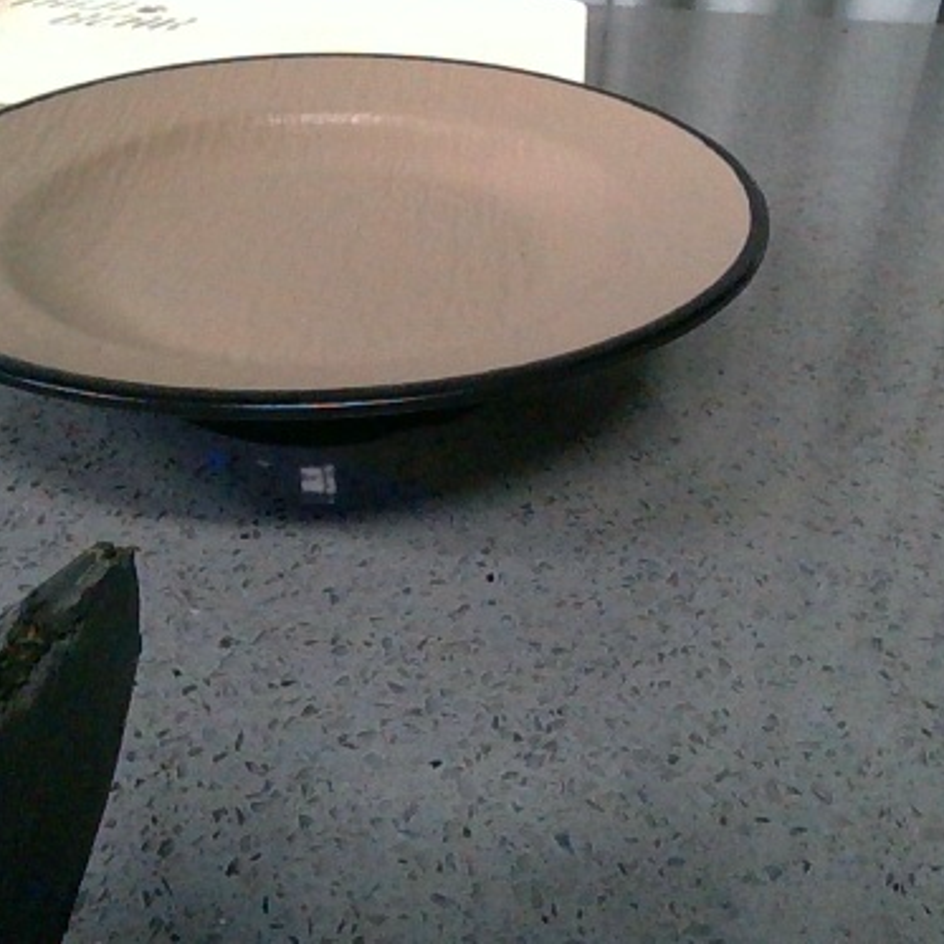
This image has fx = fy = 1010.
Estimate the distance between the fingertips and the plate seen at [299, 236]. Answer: 21.2cm.
